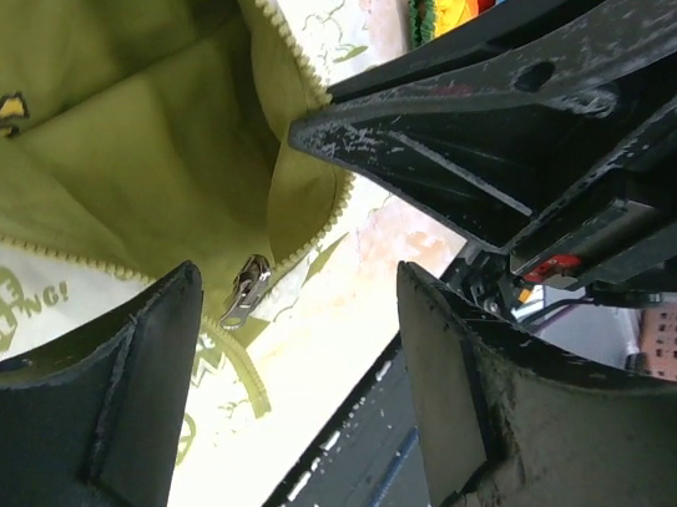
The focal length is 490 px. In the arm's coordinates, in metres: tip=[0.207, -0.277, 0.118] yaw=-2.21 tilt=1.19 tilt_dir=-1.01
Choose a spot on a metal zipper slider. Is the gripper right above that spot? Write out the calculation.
Metal zipper slider: at (249, 285)
Where the gripper would land: (151, 283)
Error right in the image ≈ 0.008 m
Error up in the image ≈ -0.002 m
Image right, in the arm's axes = (cos(yaw), sin(yaw)) = (cos(-2.21), sin(-2.21)) = (-0.597, -0.803)
Image up, in the arm's axes = (-sin(yaw), cos(yaw)) = (0.803, -0.597)
Move = error right × image right + error up × image up = 0.008 × (-0.597, -0.803) + (-0.002) × (0.803, -0.597) = (-0.006, -0.005) m
New position = tip + move = (0.207, -0.277) + (-0.006, -0.005) = (0.201, -0.282) m
Distance to move = √((-0.006)² + (-0.005)²) = 0.008 m
Lined up (within 0.02 m)? 0.008 < 0.02, so yes
